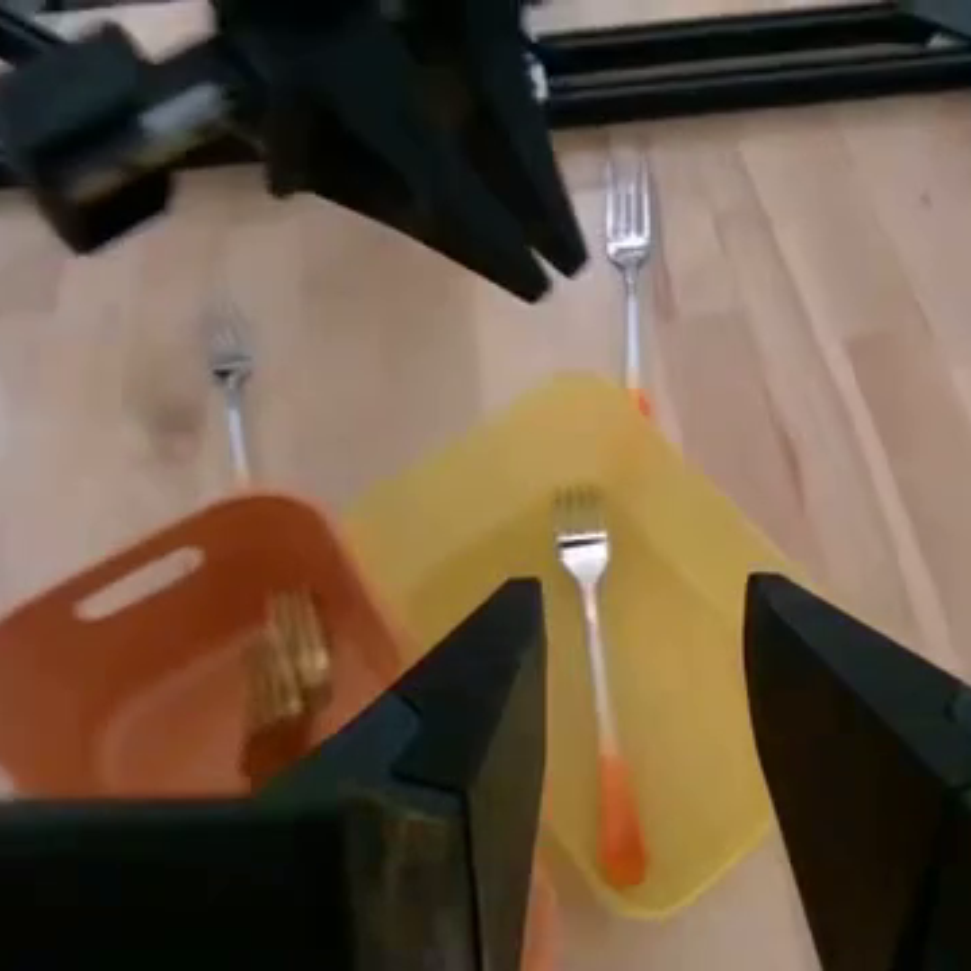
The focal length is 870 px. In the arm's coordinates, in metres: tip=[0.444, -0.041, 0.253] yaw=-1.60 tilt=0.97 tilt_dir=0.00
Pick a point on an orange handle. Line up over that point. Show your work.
Orange handle: at (621, 821)
Where the gripper would land: (605, 941)
Gap right in the image ~ 0.008 m
Gap up in the image ~ 0.041 m
Image right, in the arm's axes = (cos(yaw), sin(yaw)) = (cos(-1.60), sin(-1.60)) = (-0.029, -1.000)
Image up, in the arm's axes = (-sin(yaw), cos(yaw)) = (1.000, -0.029)
Move = gap right * image right + gap up * image up = 0.008 * (-0.029, -1.000) + 0.041 * (1.000, -0.029) = (0.041, -0.009) m
Target = tip + move = (0.444, -0.041) + (0.041, -0.009) = (0.485, -0.050) m
Distance to move = sqrt(0.041**2 + (-0.009)**2) = 0.042 m
Lined up already (within 0.02 m)? 0.042 >= 0.02, so no
